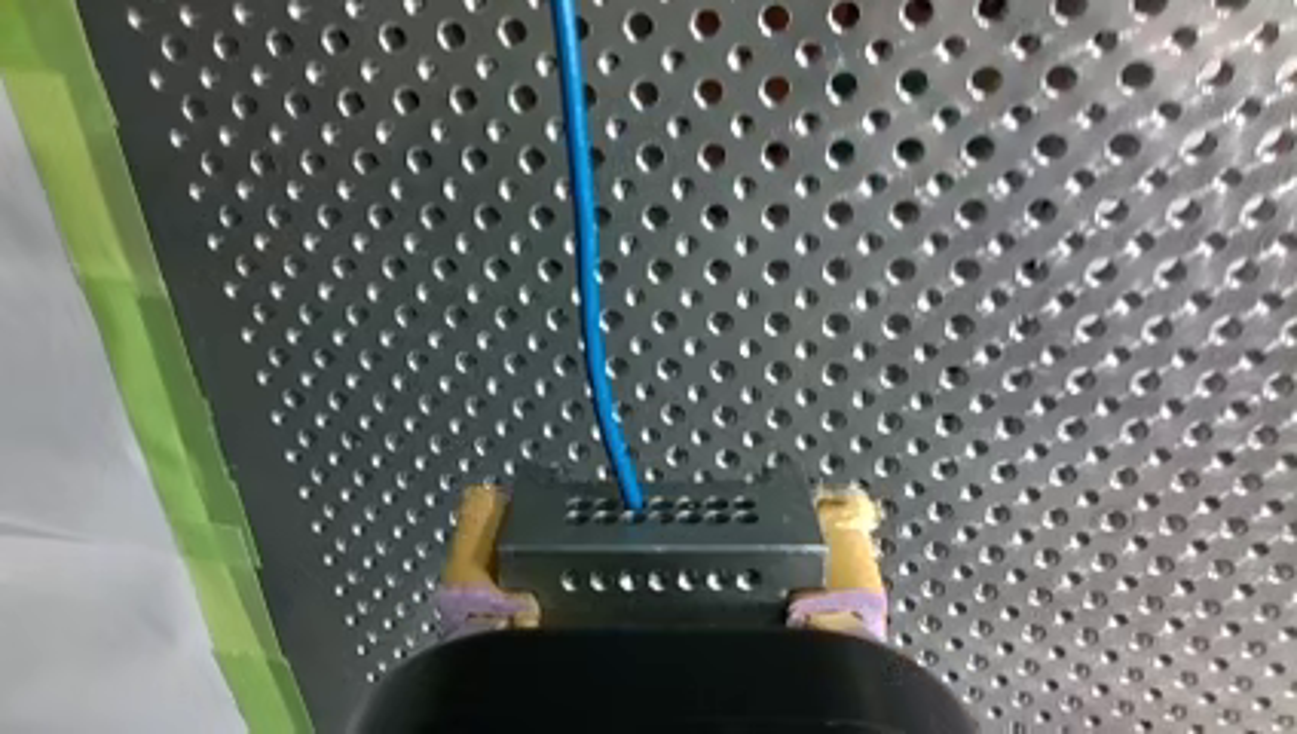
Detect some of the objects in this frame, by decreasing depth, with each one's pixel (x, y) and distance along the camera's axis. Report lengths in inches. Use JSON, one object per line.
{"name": "white sheet", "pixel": [102, 625], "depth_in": 19.7}
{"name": "green tape", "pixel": [53, 87], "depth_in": 12.8}

